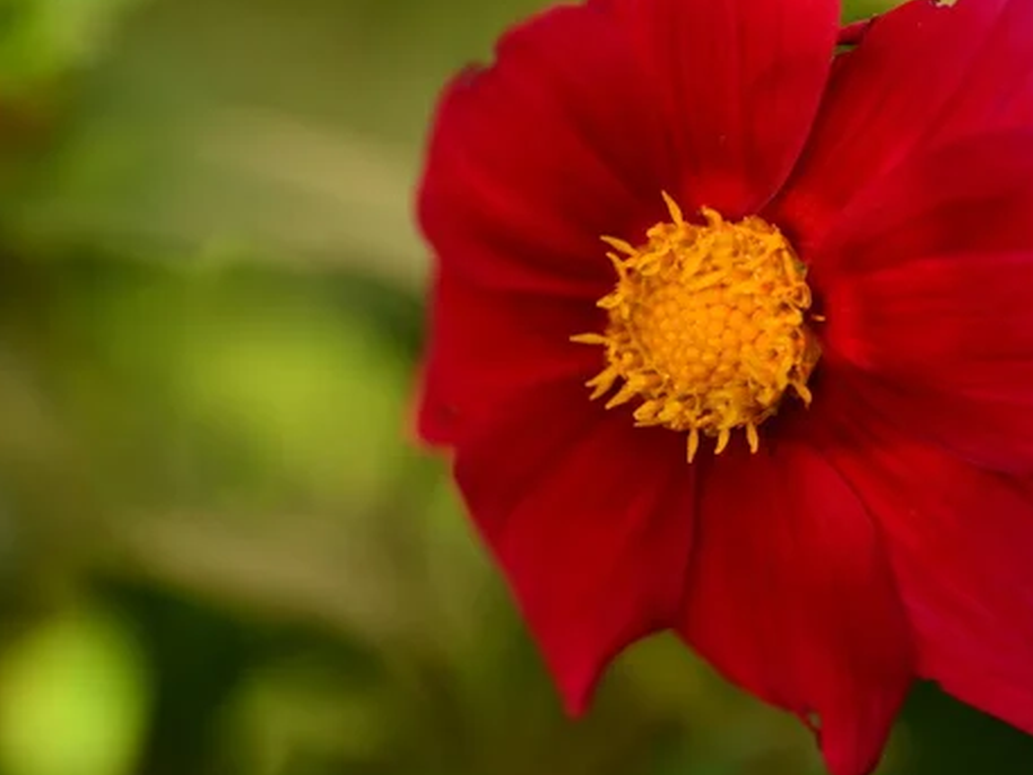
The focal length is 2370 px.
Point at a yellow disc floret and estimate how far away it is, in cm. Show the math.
Pixel: (706, 326)
Endpoints: (688, 457), (735, 222)
Apparent span = sqrt((735 - 688)^2 + (457 - 222)^2) = 240 px
True span: about 1.6 cm
Depth = focal length * true span / apparent span = 2370 * 1.6 / 240 = 15.8 cm
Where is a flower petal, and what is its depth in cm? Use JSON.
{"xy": [988, 577], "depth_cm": 14.8}
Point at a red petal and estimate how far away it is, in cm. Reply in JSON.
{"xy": [961, 64], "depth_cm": 14.1}
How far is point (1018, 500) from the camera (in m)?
0.148
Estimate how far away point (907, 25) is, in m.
0.144
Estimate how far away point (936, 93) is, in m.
0.142
